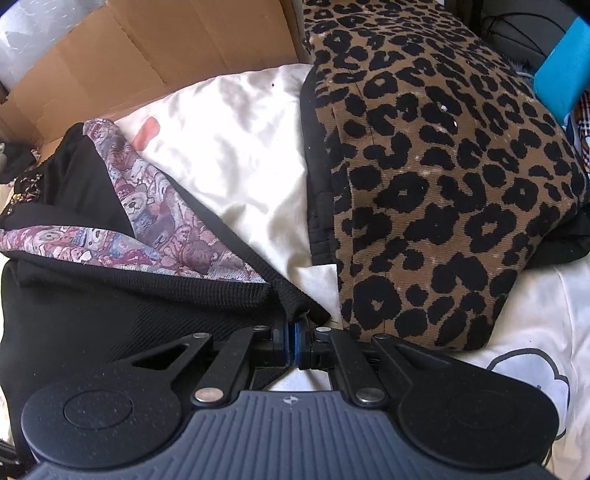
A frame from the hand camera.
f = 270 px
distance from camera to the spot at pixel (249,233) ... 8 inches
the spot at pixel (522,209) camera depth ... 5 inches
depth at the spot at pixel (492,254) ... 5 inches
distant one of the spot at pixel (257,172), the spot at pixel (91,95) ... the spot at pixel (91,95)
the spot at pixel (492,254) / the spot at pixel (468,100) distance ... 4 inches
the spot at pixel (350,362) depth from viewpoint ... 3 inches
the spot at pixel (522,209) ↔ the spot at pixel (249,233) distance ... 7 inches
